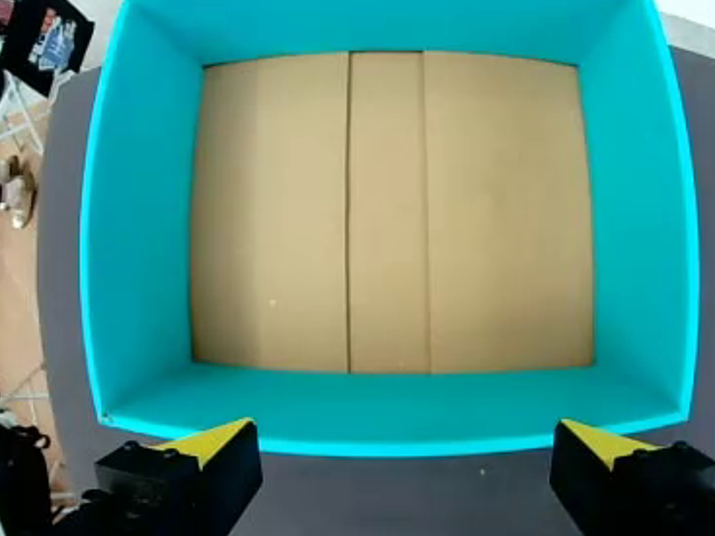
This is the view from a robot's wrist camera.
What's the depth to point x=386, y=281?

about 332 mm

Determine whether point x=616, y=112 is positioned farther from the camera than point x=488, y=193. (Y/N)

N

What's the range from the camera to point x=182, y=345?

about 335 mm

